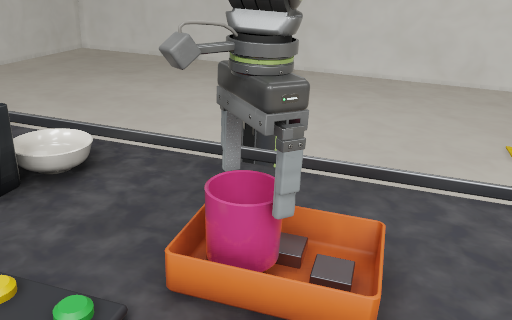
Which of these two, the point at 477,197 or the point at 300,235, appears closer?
the point at 300,235

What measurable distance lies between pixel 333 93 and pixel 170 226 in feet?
15.235

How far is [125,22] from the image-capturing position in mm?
6722

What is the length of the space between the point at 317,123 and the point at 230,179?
3.561m

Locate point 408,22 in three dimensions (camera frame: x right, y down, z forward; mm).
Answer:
(1904, -1717, 5607)

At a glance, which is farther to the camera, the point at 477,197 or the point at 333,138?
the point at 333,138

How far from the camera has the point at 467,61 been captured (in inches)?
219.37

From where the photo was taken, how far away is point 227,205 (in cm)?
44.2

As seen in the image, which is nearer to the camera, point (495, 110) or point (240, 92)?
point (240, 92)

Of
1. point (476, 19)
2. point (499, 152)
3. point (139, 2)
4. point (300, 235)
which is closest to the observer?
point (300, 235)

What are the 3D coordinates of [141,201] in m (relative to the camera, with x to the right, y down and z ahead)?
(-0.169, 0.061, 0.663)

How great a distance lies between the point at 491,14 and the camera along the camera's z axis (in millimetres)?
5317

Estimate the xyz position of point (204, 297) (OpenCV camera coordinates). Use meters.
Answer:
(-0.054, 0.143, 0.467)

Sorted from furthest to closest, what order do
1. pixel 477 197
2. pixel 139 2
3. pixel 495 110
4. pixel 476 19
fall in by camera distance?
pixel 139 2 → pixel 476 19 → pixel 495 110 → pixel 477 197

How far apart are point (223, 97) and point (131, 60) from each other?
245.12 inches

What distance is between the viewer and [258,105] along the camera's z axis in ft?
1.327

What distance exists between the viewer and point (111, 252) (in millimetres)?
542

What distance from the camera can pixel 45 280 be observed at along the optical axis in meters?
0.489

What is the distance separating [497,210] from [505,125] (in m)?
4.059

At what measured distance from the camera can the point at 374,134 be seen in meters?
3.799

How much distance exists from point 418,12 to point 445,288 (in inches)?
223.84

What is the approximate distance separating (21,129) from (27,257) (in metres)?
0.486

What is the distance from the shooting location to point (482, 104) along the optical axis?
490.4 cm
